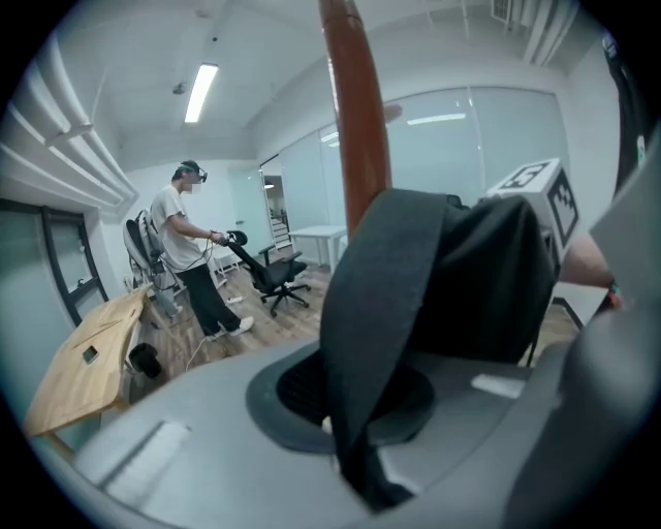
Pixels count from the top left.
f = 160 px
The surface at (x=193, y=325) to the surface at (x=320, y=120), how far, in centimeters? About 362.1 cm
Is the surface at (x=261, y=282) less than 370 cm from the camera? Yes
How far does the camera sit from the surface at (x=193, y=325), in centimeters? About 151.6 cm
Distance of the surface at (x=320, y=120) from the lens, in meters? About 2.096 m
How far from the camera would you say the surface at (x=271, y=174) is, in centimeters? About 350.9 cm
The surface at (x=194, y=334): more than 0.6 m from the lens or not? Yes
